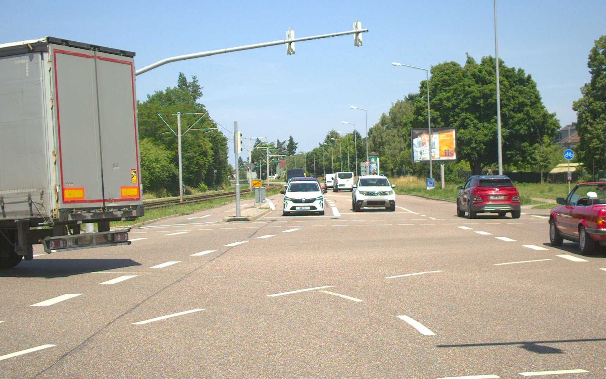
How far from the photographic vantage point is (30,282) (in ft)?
55.8

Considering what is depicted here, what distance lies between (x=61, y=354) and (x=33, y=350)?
0.42m

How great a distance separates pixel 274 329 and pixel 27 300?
4670 millimetres

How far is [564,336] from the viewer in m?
10.2

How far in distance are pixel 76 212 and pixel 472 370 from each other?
997 cm

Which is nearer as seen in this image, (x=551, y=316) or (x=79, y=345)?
(x=79, y=345)

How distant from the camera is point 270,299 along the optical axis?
44.6 ft

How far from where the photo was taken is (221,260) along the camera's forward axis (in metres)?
20.4

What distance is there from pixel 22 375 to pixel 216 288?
6.56m

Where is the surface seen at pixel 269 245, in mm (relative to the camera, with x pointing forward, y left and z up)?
(24369, 717, -1342)

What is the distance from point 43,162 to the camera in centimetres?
1737

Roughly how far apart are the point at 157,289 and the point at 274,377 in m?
7.06

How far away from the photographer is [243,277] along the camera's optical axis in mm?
16893

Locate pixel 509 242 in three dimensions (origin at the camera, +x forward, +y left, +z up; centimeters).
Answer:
(2396, -462, -126)

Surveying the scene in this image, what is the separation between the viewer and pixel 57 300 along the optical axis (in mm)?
14056

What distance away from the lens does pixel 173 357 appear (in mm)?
9295

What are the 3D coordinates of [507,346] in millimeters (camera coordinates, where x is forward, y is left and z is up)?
(9612, -1833, -1420)

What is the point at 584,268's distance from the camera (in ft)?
57.9

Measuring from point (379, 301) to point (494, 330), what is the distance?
2.70 meters

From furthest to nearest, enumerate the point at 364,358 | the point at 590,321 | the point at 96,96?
1. the point at 96,96
2. the point at 590,321
3. the point at 364,358

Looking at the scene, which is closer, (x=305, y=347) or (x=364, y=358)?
(x=364, y=358)

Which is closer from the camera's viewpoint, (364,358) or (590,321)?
(364,358)

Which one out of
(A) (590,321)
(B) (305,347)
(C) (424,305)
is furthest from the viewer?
(C) (424,305)
